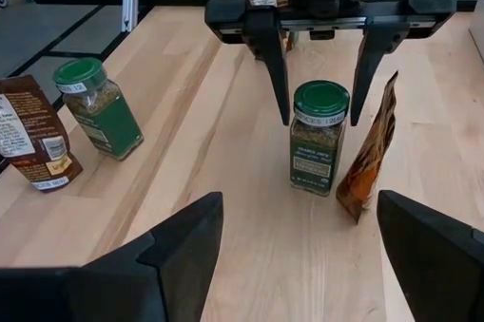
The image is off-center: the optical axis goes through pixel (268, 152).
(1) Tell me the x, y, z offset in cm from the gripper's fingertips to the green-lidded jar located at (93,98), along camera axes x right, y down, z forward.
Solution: (-18.1, -7.1, 18.6)
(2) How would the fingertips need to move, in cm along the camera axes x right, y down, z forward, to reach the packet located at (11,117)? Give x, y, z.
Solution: (-25.0, -5.1, 17.4)
